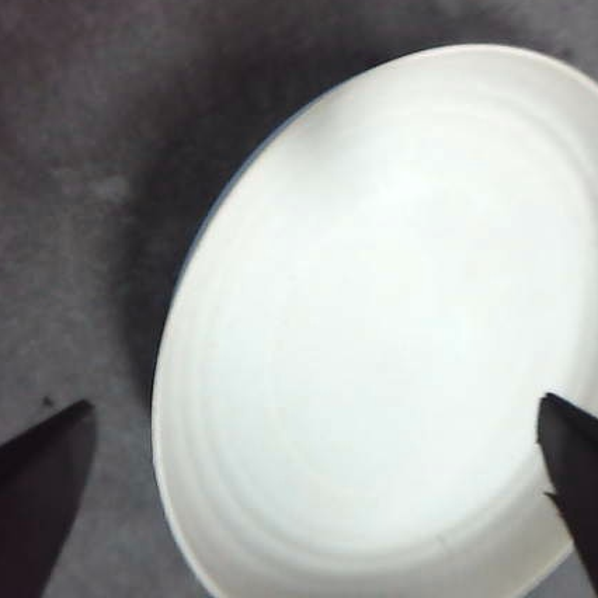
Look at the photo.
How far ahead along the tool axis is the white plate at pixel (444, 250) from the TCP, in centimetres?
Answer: Roughly 11.2 cm.
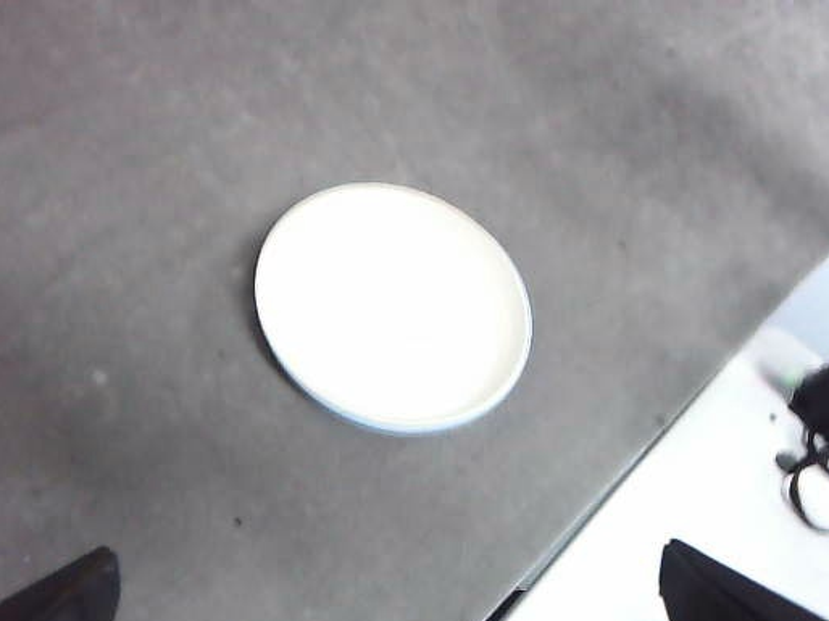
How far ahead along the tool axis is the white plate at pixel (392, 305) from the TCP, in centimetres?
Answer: Roughly 43.5 cm.
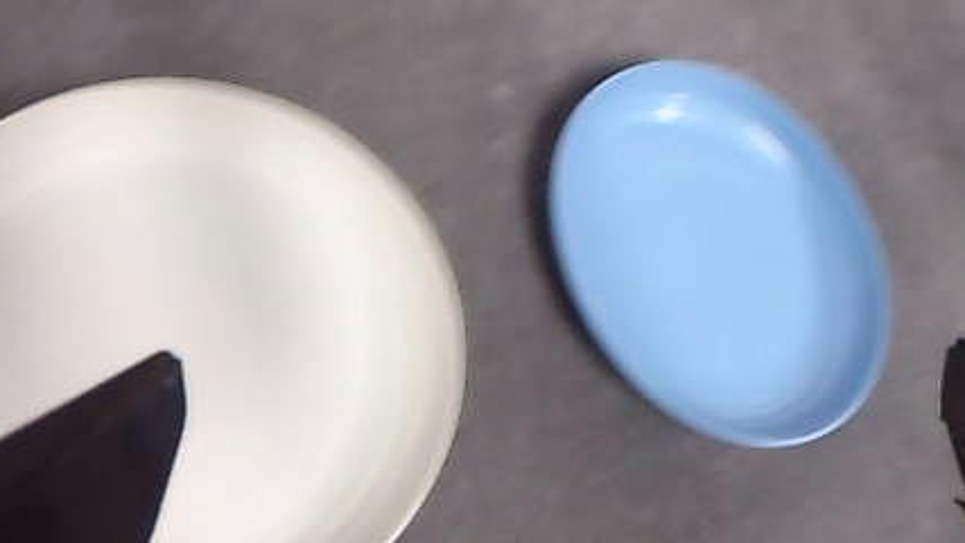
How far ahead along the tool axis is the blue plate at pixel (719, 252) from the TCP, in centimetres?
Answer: Roughly 36.6 cm.
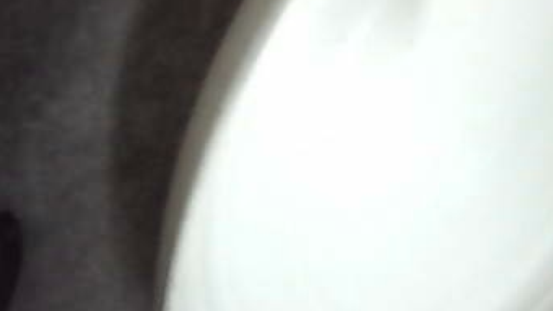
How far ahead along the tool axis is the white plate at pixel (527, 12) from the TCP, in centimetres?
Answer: Roughly 7.1 cm.
